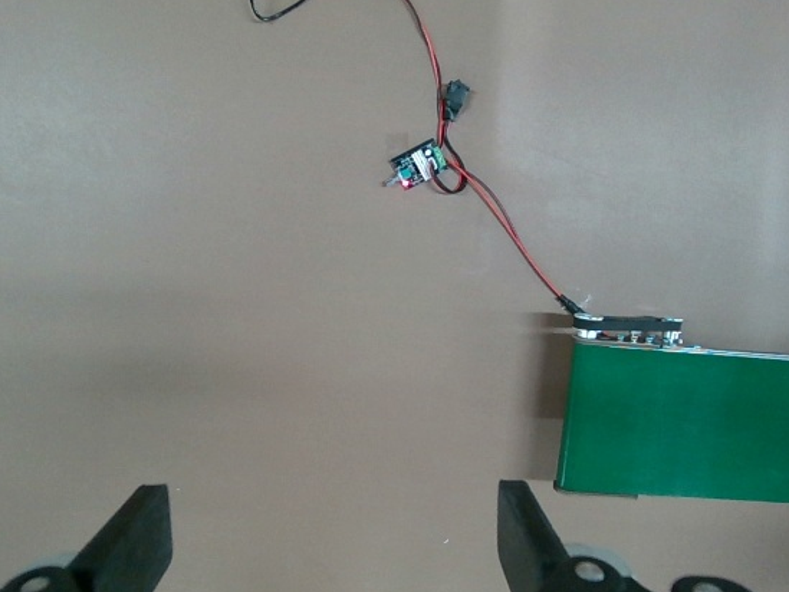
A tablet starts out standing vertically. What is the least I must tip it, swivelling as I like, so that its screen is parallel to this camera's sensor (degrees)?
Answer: approximately 81 degrees
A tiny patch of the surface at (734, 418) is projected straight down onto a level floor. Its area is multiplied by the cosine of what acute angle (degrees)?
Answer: approximately 2 degrees
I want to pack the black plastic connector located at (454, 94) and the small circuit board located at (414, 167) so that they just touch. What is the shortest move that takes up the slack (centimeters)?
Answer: approximately 2.6 cm
